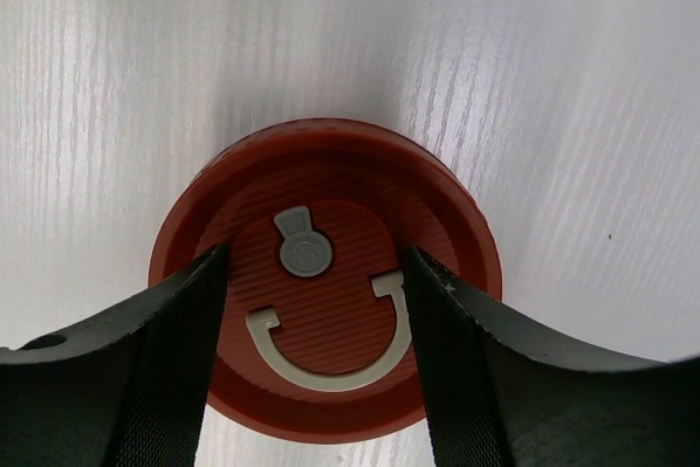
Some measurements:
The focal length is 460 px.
1. I want to know the distance between the gripper fingertips and the red lid seen at (326, 329). Measure in cm.
2.5 centimeters.
